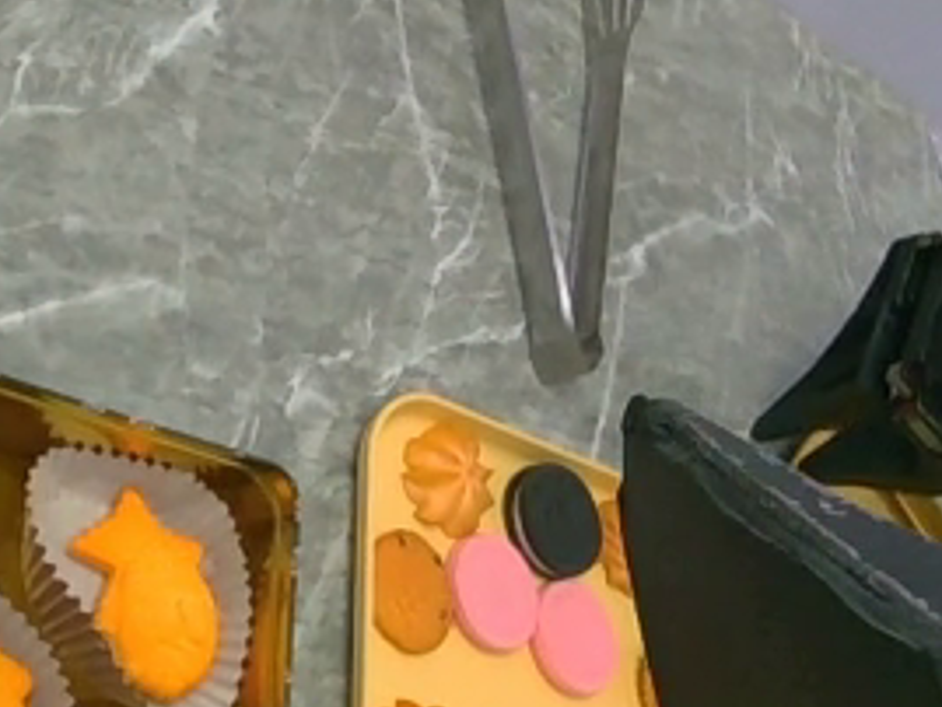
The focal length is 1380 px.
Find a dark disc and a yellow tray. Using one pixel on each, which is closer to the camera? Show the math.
Dark disc: at (551, 519), depth ~ 55.0 cm
Yellow tray: at (8, 421), depth ~ 39.5 cm
Compare the depths: 39.5 < 55.0
Answer: yellow tray
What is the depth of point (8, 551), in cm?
39.0
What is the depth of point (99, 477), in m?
0.42
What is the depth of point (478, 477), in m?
0.54
